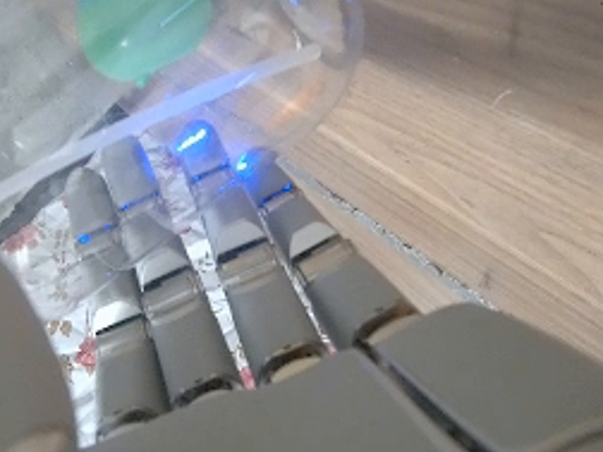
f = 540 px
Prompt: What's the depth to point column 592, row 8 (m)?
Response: Approx. 0.148 meters

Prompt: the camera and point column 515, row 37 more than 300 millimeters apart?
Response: Nope

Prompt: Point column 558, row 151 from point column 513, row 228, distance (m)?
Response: Approx. 0.059 meters

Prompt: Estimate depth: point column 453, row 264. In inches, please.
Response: Approx. 12.6 inches

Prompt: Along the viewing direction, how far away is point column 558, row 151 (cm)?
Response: Approx. 19.2 centimeters

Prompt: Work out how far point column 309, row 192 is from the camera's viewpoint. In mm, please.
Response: Approx. 419 millimeters

